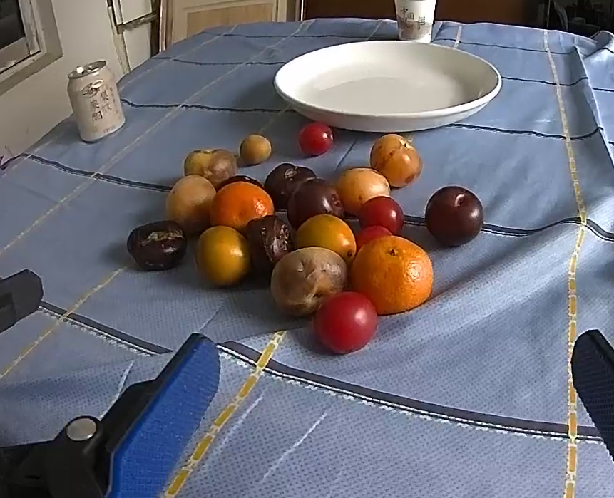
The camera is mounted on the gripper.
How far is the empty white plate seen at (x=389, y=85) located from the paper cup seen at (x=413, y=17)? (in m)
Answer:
About 0.215 m apart.
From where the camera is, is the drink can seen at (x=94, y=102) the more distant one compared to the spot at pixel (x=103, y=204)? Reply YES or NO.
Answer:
YES
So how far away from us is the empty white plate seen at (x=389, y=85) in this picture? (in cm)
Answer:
Depth: 50.7 cm.
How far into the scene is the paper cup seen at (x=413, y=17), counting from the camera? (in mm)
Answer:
Looks like 621 mm.
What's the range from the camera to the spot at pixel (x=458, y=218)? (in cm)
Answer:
27.3 cm.
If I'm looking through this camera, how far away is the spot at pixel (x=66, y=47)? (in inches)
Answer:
About 51.9 in from the camera.
